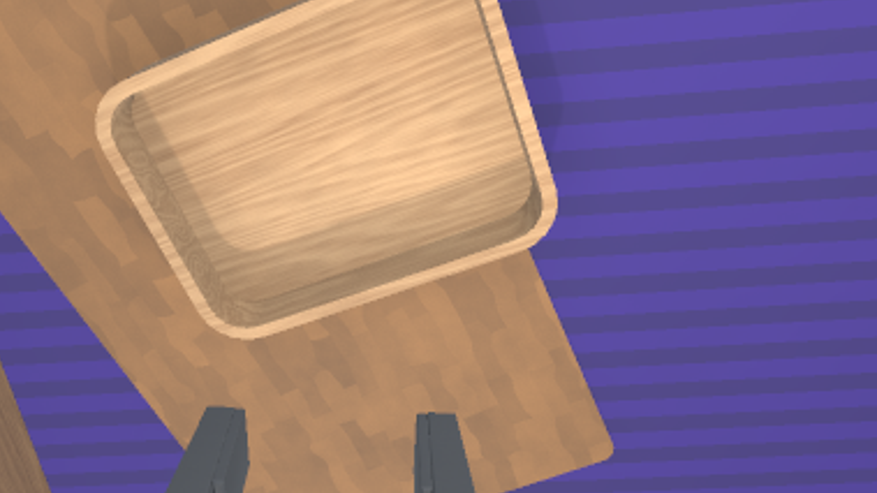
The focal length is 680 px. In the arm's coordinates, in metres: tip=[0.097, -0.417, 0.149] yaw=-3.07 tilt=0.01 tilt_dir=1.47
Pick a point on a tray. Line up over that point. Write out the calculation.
Tray: at (336, 146)
Going straight down, the gripper lands at: (363, 148)
Error right in the picture ~ -0.013 m
Error up in the picture ~ 0.001 m
Picture right, in the arm's axes = (cos(yaw), sin(yaw)) = (cos(-3.07), sin(-3.07)) = (-0.997, -0.072)
Picture up, in the arm's axes = (-sin(yaw), cos(yaw)) = (0.072, -0.997)
Move = error right * picture right + error up * picture up = -0.013 * (-0.997, -0.072) + 0.001 * (0.072, -0.997) = (0.013, 0.000) m
New position = tip + move = (0.097, -0.417) + (0.013, 0.000) = (0.110, -0.417) m
Distance to move = sqrt(0.013**2 + 0.000**2) = 0.013 m
Lined up to begin with (within 0.02 m)? 0.013 < 0.02, so yes
